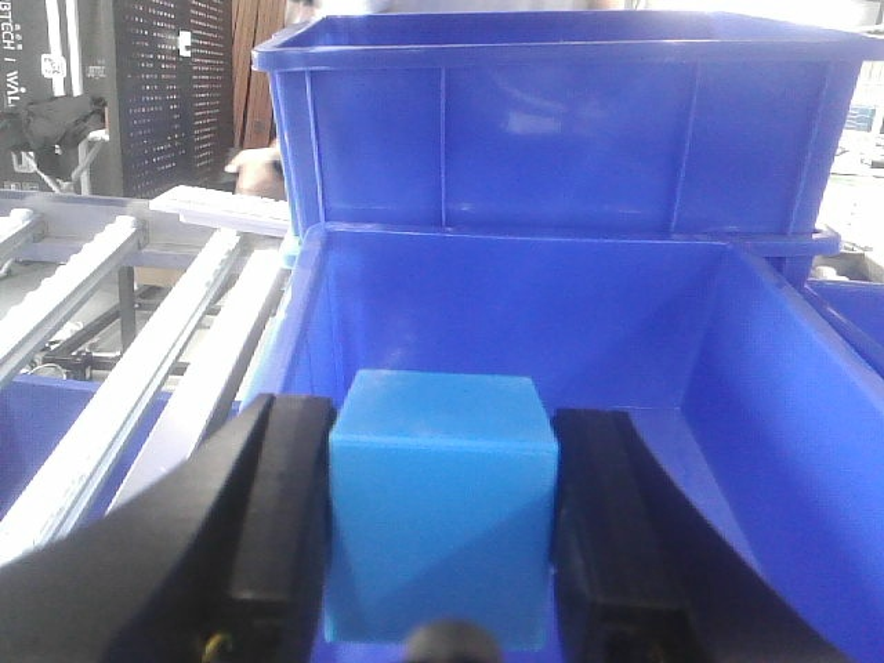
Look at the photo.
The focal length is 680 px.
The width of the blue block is 3cm.
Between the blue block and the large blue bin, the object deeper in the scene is the large blue bin.
